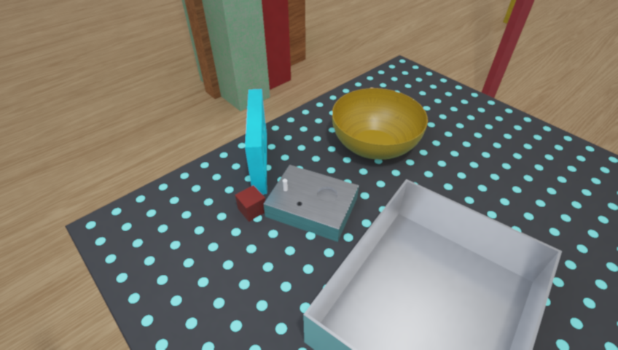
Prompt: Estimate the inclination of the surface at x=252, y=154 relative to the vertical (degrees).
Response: 0

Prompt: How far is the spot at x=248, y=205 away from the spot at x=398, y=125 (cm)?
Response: 31.4

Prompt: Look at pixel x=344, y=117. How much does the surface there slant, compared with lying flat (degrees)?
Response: 56

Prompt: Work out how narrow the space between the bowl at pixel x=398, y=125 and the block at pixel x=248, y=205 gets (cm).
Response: 15.7

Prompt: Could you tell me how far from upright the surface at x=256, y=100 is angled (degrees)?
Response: 90

